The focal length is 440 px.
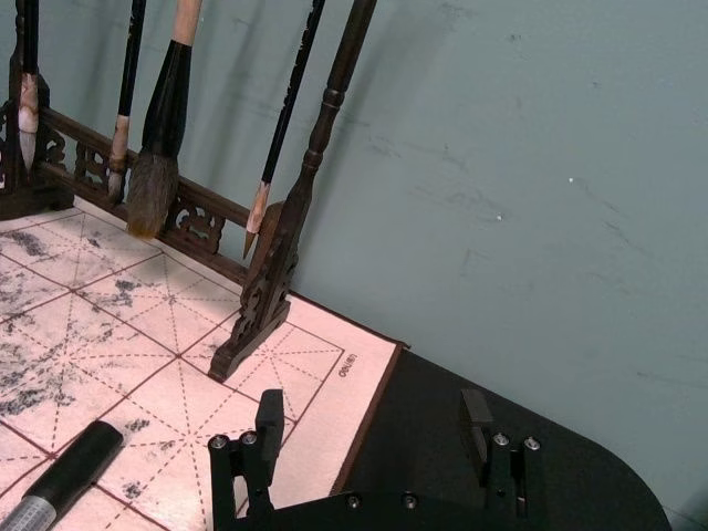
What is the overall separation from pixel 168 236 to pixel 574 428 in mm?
408

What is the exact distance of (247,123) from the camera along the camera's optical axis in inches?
16.17

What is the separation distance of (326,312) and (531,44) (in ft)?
0.939

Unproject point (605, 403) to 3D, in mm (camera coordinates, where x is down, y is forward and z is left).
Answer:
(129, 403, -237)

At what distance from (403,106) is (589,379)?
0.983 ft

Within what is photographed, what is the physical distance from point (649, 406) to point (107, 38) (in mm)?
619

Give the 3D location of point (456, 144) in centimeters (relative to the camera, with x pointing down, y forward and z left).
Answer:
(-10.2, 36.6, -8.8)

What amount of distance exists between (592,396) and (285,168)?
0.359m

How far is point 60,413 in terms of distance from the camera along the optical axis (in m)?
0.249

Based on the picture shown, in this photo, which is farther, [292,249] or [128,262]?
[128,262]

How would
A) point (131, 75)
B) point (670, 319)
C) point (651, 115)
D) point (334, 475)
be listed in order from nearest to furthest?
1. point (334, 475)
2. point (131, 75)
3. point (651, 115)
4. point (670, 319)

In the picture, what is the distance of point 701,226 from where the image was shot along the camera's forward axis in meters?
0.335

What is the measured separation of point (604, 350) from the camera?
387mm

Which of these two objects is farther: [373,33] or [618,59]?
[373,33]

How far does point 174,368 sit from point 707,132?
420mm

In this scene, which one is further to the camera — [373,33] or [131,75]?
[373,33]

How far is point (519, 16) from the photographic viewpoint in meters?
0.324

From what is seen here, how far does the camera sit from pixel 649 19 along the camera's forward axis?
304mm

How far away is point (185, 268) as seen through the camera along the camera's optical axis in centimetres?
41.1

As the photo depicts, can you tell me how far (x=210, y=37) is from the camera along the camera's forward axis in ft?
1.290

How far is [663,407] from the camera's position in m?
0.390

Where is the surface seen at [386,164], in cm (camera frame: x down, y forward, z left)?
(-9.0, 38.8, -3.1)

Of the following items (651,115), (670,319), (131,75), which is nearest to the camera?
(131,75)
